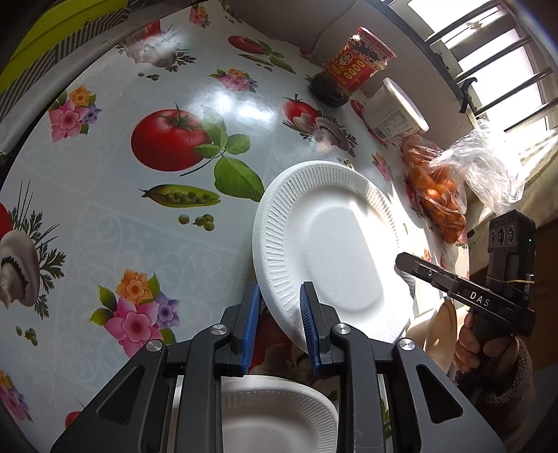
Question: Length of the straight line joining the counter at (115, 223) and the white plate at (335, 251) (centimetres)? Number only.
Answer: 16.4

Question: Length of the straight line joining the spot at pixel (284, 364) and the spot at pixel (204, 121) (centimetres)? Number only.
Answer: 21.1

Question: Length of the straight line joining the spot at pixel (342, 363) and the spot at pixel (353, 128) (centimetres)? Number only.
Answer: 32.1

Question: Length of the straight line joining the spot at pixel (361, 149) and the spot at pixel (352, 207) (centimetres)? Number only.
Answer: 13.9

